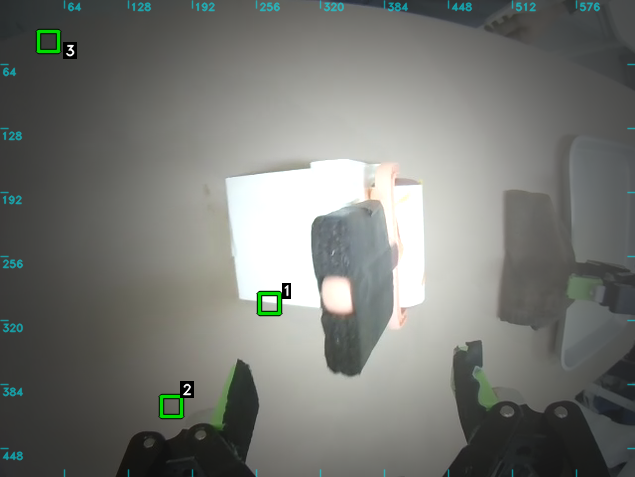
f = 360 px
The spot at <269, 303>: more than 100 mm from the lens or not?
Yes.
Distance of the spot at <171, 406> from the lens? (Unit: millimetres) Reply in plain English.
292 mm or so.
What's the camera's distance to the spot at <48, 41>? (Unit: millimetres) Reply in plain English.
Close to 210 mm.
